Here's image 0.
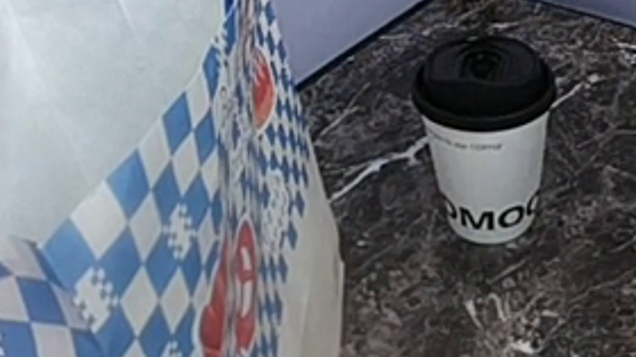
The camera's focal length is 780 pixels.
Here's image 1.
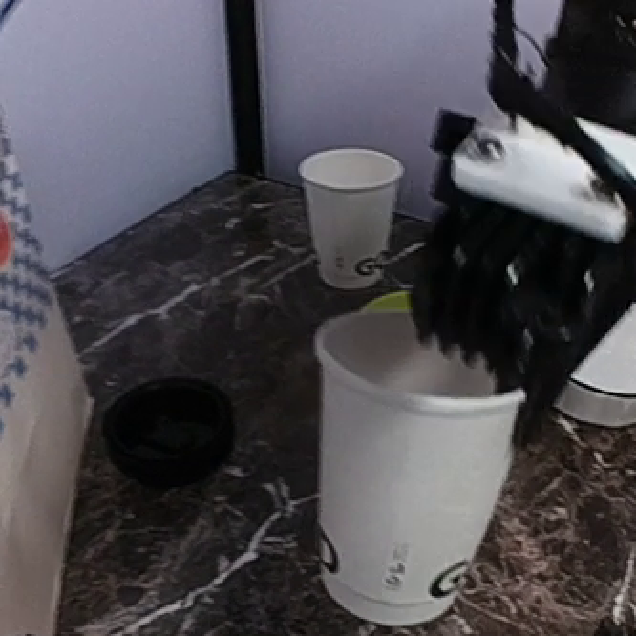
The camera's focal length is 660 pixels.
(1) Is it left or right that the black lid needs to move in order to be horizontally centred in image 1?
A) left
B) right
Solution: B
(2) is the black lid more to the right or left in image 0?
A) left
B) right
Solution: B
